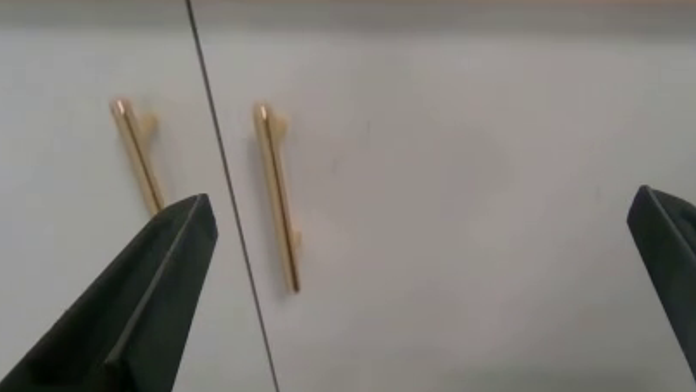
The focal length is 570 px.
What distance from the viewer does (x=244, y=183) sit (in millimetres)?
378

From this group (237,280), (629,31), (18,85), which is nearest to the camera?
(629,31)

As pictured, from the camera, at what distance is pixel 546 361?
476mm

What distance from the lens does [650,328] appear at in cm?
43.3

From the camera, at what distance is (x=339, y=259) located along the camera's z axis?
41.6cm

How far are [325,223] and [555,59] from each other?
0.599 ft

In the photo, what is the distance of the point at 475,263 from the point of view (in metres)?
0.404

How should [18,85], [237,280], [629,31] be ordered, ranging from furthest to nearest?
[237,280], [18,85], [629,31]

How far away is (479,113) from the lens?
0.324m

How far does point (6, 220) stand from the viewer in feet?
1.375

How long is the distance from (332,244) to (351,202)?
0.043m

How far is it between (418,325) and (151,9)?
302 millimetres

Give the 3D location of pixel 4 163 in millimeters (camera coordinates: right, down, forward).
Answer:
(-224, -21, 384)

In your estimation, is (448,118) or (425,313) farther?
(425,313)

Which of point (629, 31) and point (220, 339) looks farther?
point (220, 339)

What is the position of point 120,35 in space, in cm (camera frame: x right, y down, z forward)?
(-12.0, -8.5, 31.4)

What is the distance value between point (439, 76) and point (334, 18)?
6.5cm

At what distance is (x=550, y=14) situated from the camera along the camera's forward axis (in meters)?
0.282

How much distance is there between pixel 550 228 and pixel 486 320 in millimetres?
108

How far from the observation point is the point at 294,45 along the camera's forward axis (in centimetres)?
30.8

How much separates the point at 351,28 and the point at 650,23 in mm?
151

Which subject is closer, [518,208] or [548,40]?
[548,40]

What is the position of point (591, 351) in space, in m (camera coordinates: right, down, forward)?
(0.209, 0.133, 0.460)
